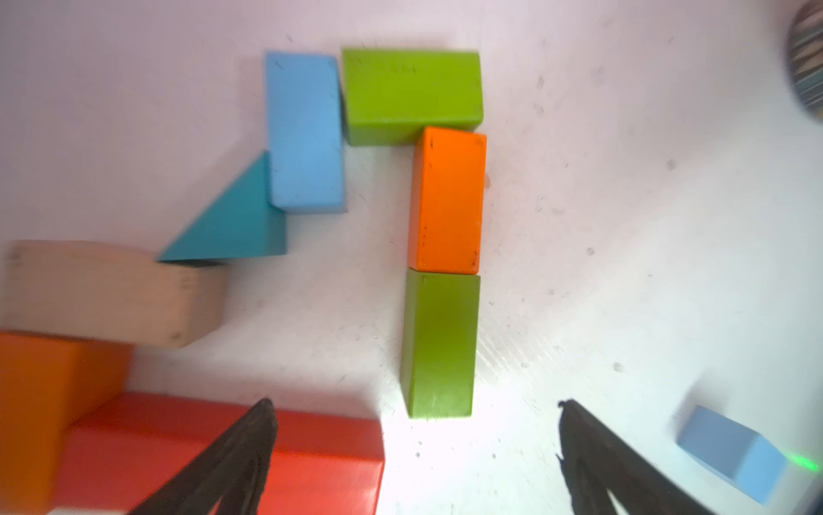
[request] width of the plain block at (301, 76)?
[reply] Around 2.9 centimetres across.
